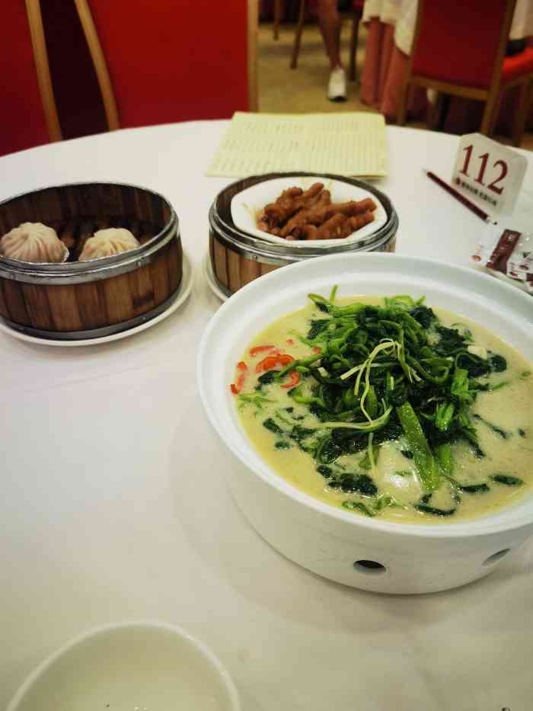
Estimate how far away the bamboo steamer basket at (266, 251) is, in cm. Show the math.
Edge pixels: (208, 260), (395, 208)
Actual span ≈ 18.8 cm
Apparent span = √((395 - 208)² + (260 - 208)²) = 194 px
Focal length ≈ 550 px
Distance = focal length · actual span / apparent span = 550 · 18.8 / 194 = 53.3 cm
